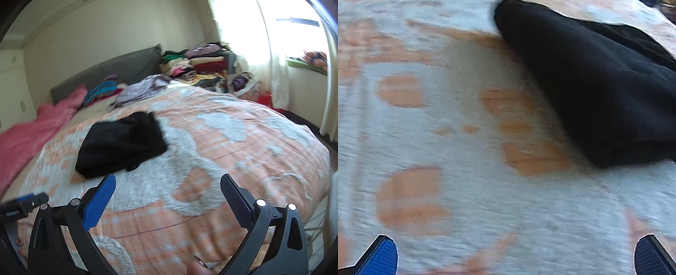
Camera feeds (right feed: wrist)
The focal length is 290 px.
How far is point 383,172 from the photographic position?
18.1 cm

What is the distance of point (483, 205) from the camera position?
17.3 cm

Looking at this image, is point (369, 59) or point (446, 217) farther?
point (369, 59)

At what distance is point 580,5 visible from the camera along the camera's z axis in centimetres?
56.7

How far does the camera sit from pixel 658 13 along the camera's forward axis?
2.300 ft

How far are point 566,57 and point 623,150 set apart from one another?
0.086 m

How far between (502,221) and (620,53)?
18.2cm

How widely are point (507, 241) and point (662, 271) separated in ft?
0.304

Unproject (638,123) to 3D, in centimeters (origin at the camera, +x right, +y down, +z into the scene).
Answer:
(8.8, -1.0, 18.4)

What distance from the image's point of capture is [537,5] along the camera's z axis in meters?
0.304

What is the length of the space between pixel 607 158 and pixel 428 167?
0.410 ft

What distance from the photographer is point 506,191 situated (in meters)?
0.182

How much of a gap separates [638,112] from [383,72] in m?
0.232

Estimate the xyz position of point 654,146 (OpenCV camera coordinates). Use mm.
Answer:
(121, 6, 221)

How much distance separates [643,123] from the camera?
18.5cm

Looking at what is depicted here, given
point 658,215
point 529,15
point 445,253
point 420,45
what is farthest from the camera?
point 420,45

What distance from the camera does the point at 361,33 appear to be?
33.6 centimetres

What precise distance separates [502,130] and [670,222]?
145 mm

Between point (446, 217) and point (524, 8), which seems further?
point (524, 8)

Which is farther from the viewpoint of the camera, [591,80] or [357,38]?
[357,38]

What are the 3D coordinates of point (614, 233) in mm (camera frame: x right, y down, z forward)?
(67, 59, 167)

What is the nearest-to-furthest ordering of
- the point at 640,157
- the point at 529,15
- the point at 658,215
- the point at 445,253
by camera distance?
the point at 445,253 < the point at 658,215 < the point at 640,157 < the point at 529,15

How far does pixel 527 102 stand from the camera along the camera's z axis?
0.262 metres
